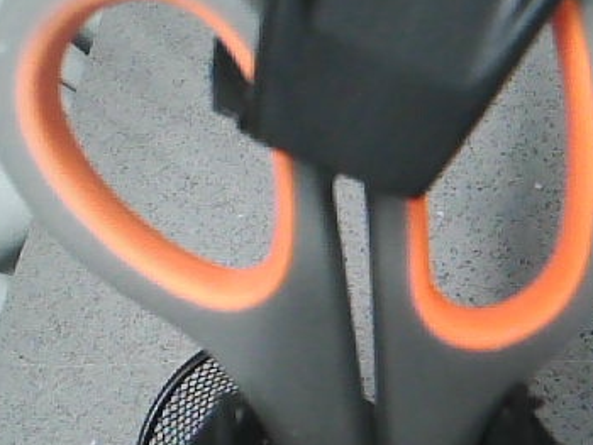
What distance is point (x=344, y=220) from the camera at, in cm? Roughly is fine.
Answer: about 30 cm
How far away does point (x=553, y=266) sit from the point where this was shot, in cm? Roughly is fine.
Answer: about 11 cm
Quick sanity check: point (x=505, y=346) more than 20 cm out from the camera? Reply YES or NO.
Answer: NO
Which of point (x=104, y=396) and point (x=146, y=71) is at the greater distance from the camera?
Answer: point (x=146, y=71)
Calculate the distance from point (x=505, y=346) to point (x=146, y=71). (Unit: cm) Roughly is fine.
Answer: about 54 cm
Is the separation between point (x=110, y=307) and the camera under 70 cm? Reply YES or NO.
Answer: YES
